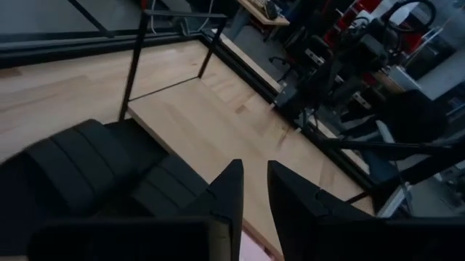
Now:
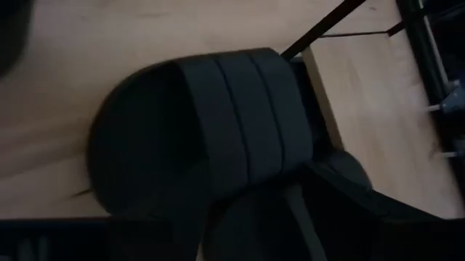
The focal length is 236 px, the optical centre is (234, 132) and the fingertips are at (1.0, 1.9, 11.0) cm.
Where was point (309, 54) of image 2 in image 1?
[132, 111]
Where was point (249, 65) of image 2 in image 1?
[77, 134]
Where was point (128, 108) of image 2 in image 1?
out of view
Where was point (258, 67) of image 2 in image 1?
[82, 133]
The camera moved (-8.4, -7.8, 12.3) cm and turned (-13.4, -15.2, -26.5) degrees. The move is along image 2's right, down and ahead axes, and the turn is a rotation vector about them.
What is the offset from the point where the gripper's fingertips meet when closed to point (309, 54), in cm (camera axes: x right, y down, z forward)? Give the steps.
Match in image 1: (132, 111)
Lens distortion: small
Corrected for the turn = (132, 111) rotated by (13.4, 15.2, 26.5) degrees = (226, 28)
Parallax in x = 226 - 309 = -83 px
Pixels from centre = 226 - 234 = -8 px
Depth = (focal length * move right - pixels from centre * move ahead) / parallax = (236 * (-8.4) - (-8) * 12.3) / (-83) = (-1982.4 - (-98.4)) / (-83) = -1884 / (-83) = 22.7 cm
Right of the camera = (x - centre x) * depth / focal length = (309 - 234) * 22.7 / 236 = 7.2 cm
Down from the camera = (y - centre y) * depth / focal length = (54 - 132) * 22.7 / 236 = -7.5 cm
From the fingertips = (right, down, depth) - fingertips = (7.2, -7.5, 22.7) - (1.0, 1.9, 11.0) = (6.2, -9.4, 11.7) cm
Between the fingers? no
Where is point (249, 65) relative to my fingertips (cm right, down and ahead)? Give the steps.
Match in image 1: (77, 134)
Lens distortion: small
Corrected for the turn = (77, 134) rotated by (13.4, 15.2, 26.5) degrees = (174, 30)
Parallax in x = 174 - 249 = -75 px
Pixels from centre = 174 - 234 = -60 px
Depth = (focal length * move right - pixels from centre * move ahead) / parallax = (236 * (-8.4) - (-60) * 12.3) / (-75) = (-1982.4 - (-738)) / (-75) = -1244.4 / (-75) = 16.6 cm
Right of the camera = (x - centre x) * depth / focal length = (249 - 234) * 16.6 / 236 = 1.1 cm
Down from the camera = (y - centre y) * depth / focal length = (65 - 132) * 16.6 / 236 = -4.7 cm
From the fingertips = (right, down, depth) - fingertips = (1.1, -4.7, 16.6) - (1.0, 1.9, 11.0) = (0.1, -6.6, 5.6) cm
Between the fingers? no
